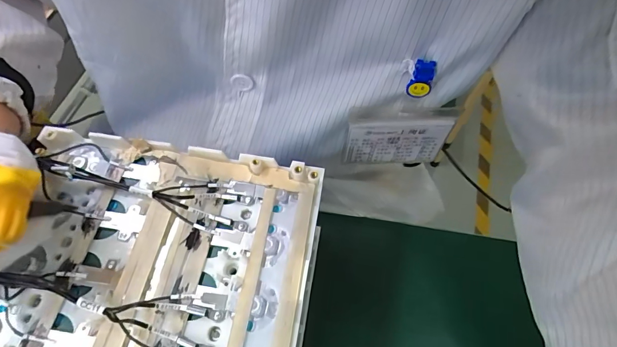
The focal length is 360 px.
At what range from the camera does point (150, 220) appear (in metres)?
0.27

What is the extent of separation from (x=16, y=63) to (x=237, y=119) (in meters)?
0.19

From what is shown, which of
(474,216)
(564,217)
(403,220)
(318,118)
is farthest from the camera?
(474,216)

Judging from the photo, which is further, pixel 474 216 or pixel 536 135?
pixel 474 216

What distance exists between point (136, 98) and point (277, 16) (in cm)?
15.6

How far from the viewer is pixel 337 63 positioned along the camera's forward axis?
29.5 centimetres

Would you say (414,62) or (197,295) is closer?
(197,295)

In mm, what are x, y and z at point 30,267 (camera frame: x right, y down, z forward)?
(-199, 67, 257)

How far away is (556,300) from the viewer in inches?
10.16

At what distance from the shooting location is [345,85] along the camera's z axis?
0.30 metres

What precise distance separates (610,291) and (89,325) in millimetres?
340

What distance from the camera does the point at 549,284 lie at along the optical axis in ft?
0.85

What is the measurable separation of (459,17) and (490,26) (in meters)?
0.02

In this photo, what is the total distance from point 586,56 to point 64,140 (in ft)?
1.26

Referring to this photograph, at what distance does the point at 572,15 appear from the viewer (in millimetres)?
204

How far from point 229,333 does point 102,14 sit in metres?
0.23

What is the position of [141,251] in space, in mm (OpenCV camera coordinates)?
(-121, 56, 259)

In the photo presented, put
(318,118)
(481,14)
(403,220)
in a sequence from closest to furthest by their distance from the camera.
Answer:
(481,14)
(318,118)
(403,220)

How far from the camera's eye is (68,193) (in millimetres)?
282

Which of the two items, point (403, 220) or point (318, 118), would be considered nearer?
point (318, 118)

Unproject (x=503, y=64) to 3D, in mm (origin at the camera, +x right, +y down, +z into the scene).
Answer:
(133, -75, 246)

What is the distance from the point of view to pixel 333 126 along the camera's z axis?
1.034ft

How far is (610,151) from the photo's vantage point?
8.33 inches
